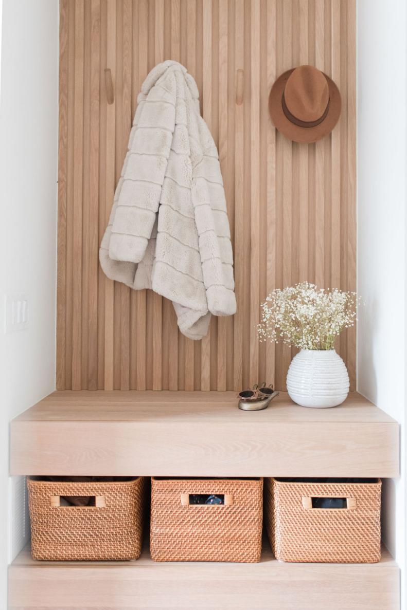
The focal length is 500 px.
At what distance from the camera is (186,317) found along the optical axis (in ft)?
6.15

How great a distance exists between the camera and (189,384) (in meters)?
2.02

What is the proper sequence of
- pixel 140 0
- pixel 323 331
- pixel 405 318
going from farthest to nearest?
pixel 140 0, pixel 323 331, pixel 405 318

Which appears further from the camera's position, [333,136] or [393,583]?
[333,136]

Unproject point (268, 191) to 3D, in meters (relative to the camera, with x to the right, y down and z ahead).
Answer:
(0.26, -0.46, 2.02)

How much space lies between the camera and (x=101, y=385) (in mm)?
2037

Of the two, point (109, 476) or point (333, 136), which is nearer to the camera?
point (109, 476)

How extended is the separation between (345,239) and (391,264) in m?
0.45

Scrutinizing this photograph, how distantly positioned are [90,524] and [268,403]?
693 mm

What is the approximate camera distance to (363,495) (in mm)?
1530

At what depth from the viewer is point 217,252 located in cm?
183

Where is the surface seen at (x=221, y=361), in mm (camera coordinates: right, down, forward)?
(73, 227, 2016)

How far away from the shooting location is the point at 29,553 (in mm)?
1591

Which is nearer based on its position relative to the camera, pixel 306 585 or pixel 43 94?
pixel 306 585

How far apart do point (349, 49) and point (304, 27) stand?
0.65 feet

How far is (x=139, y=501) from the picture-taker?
5.22 ft

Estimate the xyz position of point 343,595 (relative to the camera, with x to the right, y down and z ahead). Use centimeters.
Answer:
(42, 88, 150)

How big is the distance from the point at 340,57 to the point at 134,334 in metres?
1.40

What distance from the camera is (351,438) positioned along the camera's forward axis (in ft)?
4.91

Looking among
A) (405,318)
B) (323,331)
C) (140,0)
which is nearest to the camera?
(405,318)

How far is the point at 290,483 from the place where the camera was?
60.7 inches

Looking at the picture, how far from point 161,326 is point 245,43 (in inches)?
47.5

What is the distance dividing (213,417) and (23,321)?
0.70 meters
